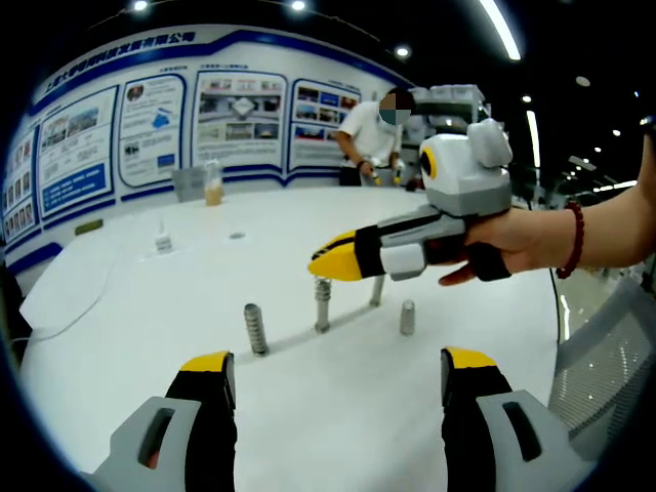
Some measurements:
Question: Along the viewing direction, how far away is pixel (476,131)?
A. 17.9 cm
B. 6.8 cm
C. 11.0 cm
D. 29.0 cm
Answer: C.

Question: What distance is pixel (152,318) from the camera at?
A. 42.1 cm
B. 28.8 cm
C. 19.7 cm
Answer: C.

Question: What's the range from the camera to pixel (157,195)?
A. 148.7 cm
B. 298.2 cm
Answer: A.

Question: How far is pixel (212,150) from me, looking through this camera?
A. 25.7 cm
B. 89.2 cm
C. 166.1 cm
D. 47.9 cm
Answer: C.

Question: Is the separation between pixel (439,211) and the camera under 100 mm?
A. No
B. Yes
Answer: A.

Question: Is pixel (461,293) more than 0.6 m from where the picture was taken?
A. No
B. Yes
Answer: A.

